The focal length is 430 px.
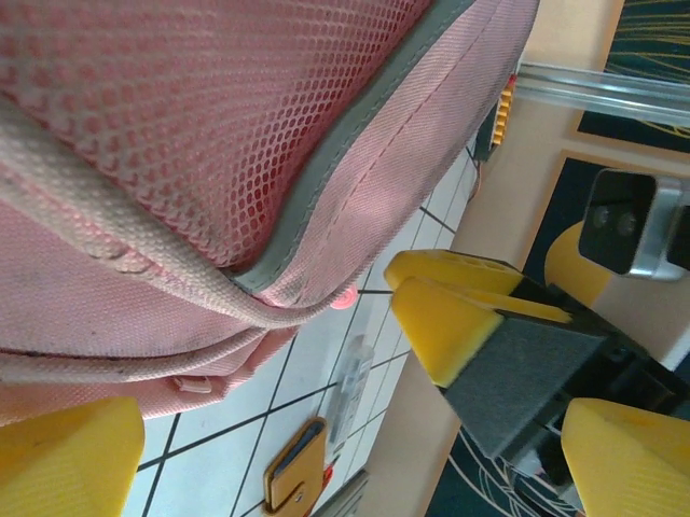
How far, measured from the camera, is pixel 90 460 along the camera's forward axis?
0.250 feet

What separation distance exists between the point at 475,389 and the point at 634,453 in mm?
77

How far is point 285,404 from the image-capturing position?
345mm

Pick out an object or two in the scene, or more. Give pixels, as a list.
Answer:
- bag (216,129)

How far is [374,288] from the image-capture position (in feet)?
1.42

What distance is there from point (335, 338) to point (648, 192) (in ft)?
0.91

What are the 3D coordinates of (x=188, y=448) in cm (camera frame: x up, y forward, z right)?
(-11.1, 25.1, -9.2)

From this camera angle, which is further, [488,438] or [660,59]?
[660,59]

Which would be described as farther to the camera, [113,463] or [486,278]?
[486,278]

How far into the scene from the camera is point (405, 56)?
9.6 centimetres

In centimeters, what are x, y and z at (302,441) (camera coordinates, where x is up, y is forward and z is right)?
(-16.5, 38.9, -3.7)

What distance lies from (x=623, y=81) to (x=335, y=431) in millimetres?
631

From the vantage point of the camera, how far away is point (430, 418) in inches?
28.62

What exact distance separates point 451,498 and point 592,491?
0.73m

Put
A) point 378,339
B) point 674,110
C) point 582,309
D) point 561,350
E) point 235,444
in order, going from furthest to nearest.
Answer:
point 674,110, point 378,339, point 235,444, point 582,309, point 561,350

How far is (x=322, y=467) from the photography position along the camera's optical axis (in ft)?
1.42

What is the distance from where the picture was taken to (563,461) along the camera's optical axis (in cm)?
16.2

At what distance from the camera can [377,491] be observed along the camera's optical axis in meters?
0.76
